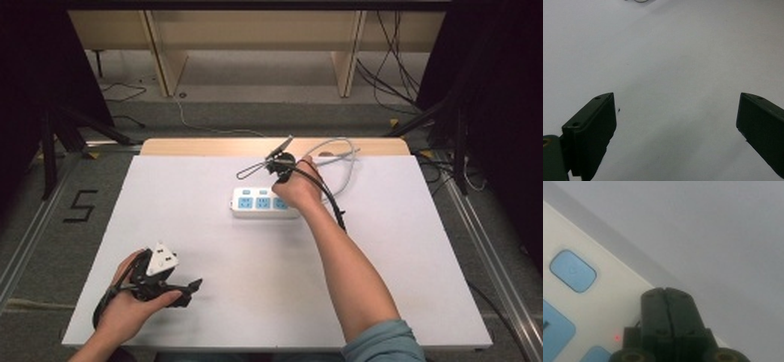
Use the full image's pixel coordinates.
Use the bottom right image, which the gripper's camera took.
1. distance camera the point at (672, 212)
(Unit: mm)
about 157 mm
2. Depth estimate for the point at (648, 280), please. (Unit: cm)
about 14.6 cm
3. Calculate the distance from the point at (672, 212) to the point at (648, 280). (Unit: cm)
about 3.9 cm
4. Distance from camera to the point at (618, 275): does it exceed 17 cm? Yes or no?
no
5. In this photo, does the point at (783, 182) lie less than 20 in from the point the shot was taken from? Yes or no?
yes
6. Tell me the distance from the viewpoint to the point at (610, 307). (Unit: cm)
about 10.9 cm
